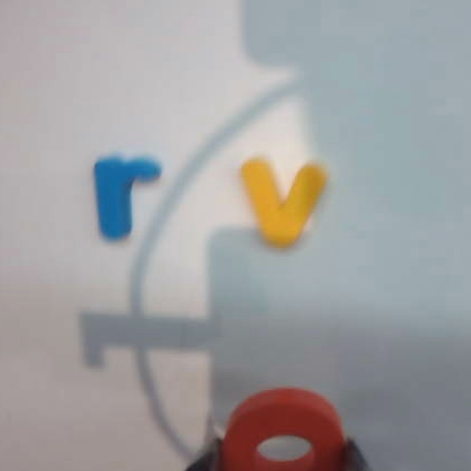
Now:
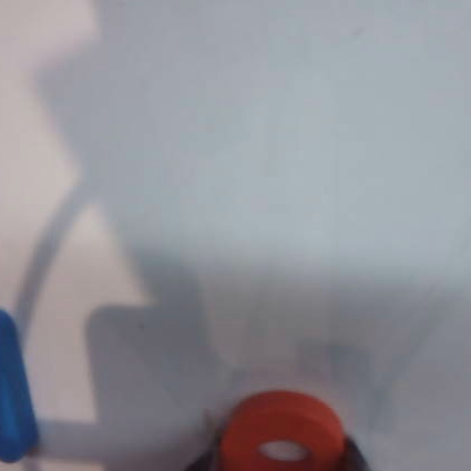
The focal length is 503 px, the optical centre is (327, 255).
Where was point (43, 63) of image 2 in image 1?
out of view
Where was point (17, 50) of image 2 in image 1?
out of view
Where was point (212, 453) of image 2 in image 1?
on the gripper
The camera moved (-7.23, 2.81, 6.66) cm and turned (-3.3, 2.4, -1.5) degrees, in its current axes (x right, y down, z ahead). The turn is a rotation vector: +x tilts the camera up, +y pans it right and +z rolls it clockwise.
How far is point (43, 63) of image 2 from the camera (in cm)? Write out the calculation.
In image 1: out of view, so can't triangulate
Depth by eye ≈ 8.0 cm
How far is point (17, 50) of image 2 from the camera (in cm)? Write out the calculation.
In image 1: out of view, so can't triangulate
Depth by eye ≈ 8.0 cm
